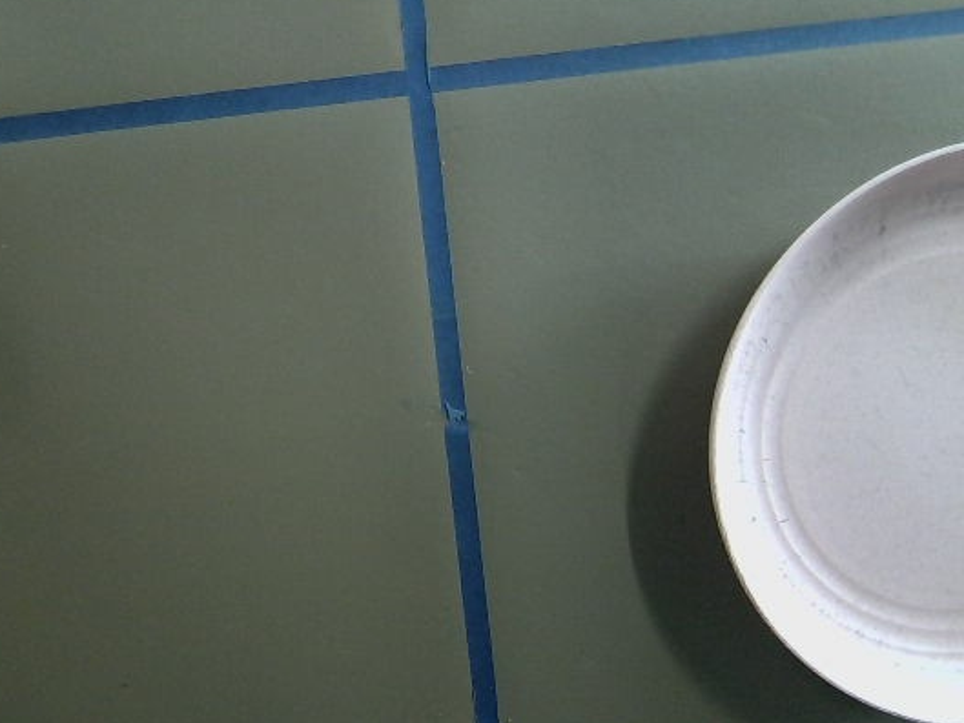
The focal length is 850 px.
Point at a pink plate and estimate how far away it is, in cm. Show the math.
Pixel: (871, 487)
Edges: (836, 204), (836, 687)
Span in the image = 687 - 204 = 483 px
Actual span ~ 18.7 cm
Distance from the camera = focal length * actual span / span in the image = 850 * 18.7 / 483 = 32.9 cm
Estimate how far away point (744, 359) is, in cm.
33.1
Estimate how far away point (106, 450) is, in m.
0.353
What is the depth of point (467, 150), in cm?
34.2
